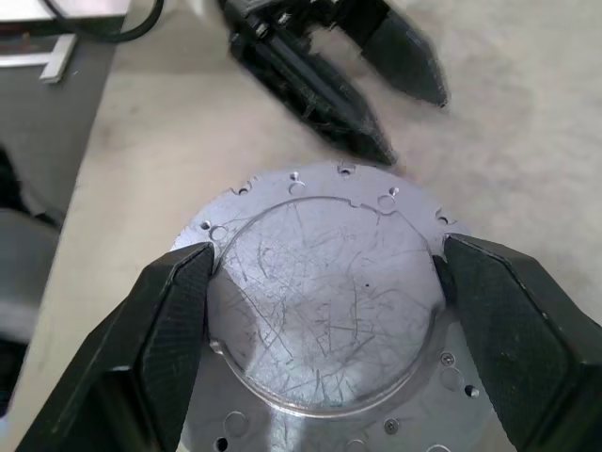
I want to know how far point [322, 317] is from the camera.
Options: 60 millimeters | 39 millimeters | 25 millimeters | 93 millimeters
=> 93 millimeters
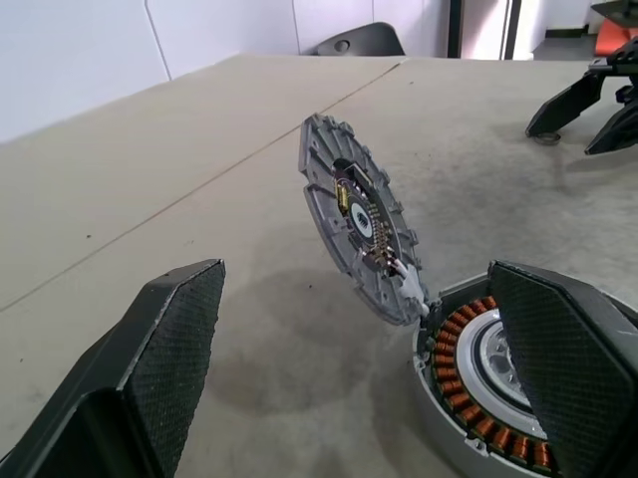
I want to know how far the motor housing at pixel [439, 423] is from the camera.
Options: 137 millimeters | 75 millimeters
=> 137 millimeters
